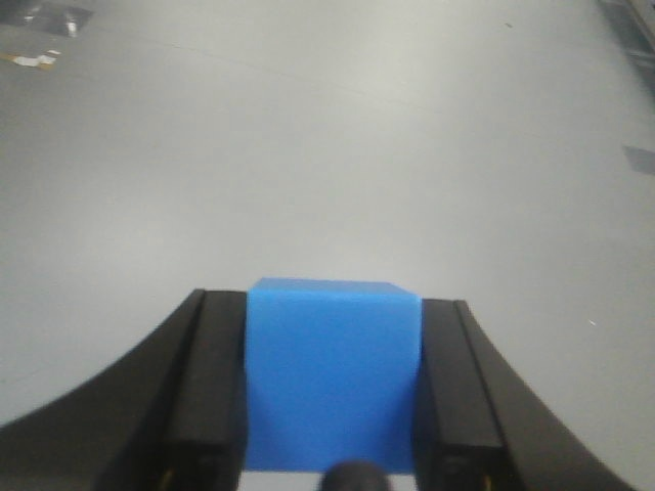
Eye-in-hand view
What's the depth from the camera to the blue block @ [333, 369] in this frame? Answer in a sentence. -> Measured from the camera, the blue block @ [333, 369] is 0.11 m away.
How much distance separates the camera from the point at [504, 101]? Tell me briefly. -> The point at [504, 101] is at a depth of 1.81 m.
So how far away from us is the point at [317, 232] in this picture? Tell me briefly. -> The point at [317, 232] is at a depth of 1.31 m.
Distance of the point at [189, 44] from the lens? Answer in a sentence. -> The distance between the lens and the point at [189, 44] is 1.69 m.
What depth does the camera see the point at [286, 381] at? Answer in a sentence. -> From the viewpoint of this photo, the point at [286, 381] is 0.11 m away.
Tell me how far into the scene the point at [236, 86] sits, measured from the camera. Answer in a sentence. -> The distance between the lens and the point at [236, 86] is 1.60 m.
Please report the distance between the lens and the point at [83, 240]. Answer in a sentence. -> The z-distance from the camera to the point at [83, 240] is 1.17 m.
